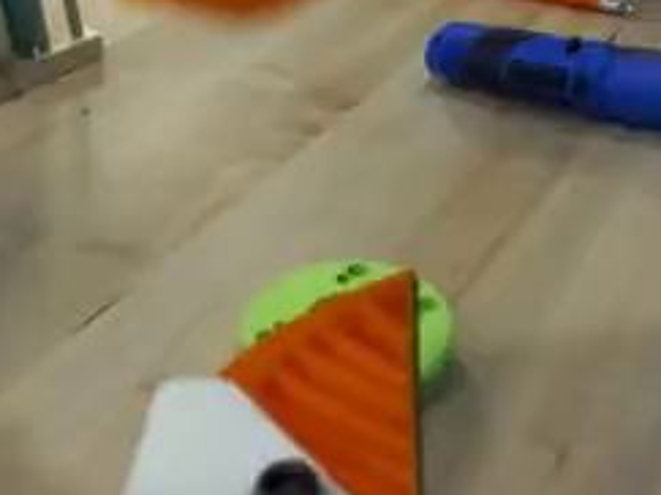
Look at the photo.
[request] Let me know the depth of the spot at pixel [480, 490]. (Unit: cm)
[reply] 36.3
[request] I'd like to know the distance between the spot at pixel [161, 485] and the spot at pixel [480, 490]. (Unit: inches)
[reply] 9.8
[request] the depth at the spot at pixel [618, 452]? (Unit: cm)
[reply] 37.5
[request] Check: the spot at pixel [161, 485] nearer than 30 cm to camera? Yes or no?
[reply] yes
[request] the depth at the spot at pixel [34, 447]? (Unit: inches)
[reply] 15.4
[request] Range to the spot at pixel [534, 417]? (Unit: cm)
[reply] 39.1
